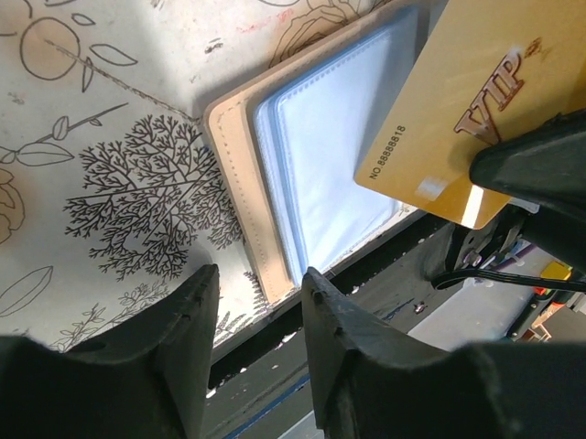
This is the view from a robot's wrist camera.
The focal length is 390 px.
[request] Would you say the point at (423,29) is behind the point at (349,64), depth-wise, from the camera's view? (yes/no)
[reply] Yes
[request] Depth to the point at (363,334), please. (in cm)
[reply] 8.4 cm
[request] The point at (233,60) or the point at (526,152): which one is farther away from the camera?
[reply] The point at (526,152)
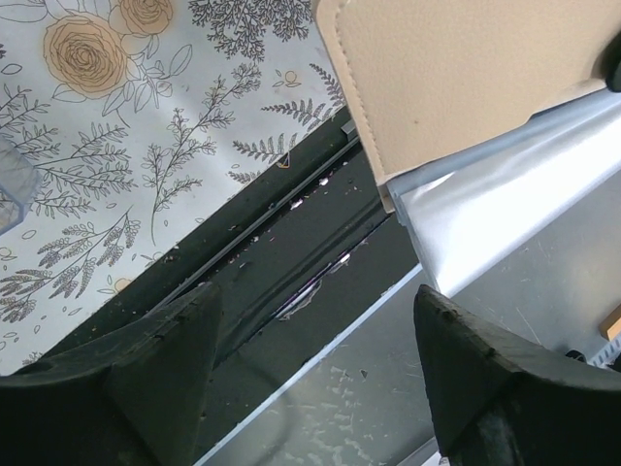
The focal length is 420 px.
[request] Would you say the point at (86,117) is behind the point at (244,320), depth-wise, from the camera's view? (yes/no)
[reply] No
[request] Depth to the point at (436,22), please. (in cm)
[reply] 7.3 cm
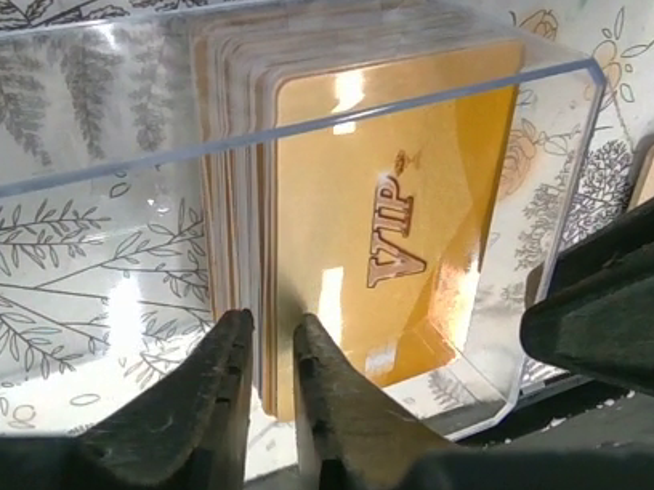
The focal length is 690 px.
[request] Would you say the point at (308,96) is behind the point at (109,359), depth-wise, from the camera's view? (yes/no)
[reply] No
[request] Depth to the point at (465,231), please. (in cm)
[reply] 15.9 cm
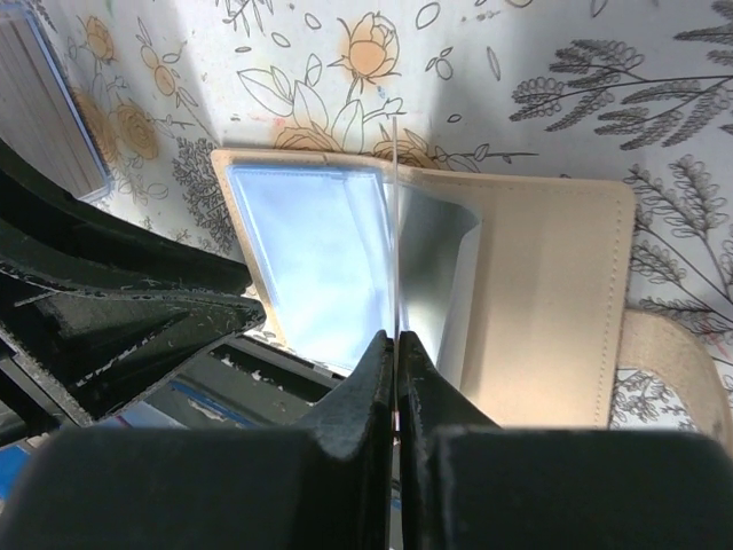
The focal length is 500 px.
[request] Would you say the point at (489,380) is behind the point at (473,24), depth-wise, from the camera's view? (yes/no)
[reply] Yes
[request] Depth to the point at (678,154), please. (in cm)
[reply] 11.1 cm
